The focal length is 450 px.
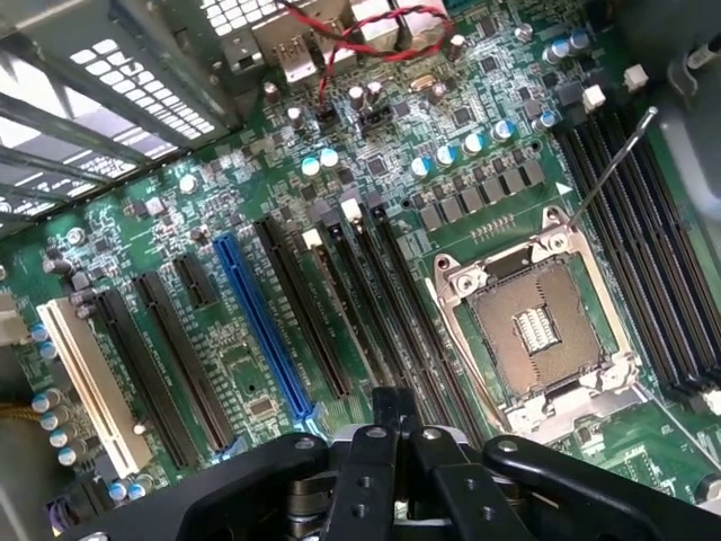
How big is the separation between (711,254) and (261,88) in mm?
226

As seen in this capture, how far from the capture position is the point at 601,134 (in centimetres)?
20.6

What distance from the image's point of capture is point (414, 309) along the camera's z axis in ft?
0.678

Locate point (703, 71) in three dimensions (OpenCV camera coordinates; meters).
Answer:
(0.139, -0.083, 0.178)

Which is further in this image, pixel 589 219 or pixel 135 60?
pixel 589 219

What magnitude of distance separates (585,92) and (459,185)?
0.065m

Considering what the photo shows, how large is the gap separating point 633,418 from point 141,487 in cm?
23.8

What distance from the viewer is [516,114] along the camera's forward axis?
20.6cm

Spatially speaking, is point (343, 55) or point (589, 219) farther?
point (589, 219)

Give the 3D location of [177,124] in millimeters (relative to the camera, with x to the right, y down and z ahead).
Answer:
(-71, -59, 172)

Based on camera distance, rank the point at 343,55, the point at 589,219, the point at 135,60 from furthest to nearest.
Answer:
the point at 589,219 > the point at 343,55 > the point at 135,60

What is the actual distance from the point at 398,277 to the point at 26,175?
153mm

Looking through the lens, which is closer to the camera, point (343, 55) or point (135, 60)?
point (135, 60)

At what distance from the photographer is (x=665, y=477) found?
0.706 ft

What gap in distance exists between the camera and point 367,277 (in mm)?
208

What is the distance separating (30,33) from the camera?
3.86 inches

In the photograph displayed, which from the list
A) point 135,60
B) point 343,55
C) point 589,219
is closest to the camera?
point 135,60

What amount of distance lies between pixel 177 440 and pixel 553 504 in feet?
0.557

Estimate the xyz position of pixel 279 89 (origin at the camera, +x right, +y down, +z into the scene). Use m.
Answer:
(-0.037, -0.086, 0.204)

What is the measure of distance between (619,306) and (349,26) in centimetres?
17.9

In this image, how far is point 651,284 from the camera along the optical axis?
20.6 centimetres

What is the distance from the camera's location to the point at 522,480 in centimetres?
9.8

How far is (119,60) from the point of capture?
12.0 cm
